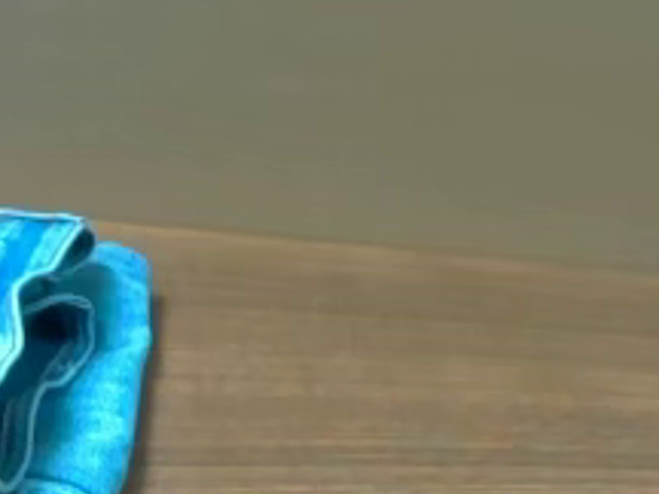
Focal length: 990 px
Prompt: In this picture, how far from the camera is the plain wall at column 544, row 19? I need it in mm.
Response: 575 mm.

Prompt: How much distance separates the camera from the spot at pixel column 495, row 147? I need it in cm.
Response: 60.7 cm.

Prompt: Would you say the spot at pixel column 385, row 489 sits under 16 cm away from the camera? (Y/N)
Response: N.

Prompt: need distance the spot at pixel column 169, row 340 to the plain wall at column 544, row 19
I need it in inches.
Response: 10.9 in.

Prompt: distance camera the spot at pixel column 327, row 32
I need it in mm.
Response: 573 mm.

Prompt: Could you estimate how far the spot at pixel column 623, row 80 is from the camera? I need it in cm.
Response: 59.2 cm.

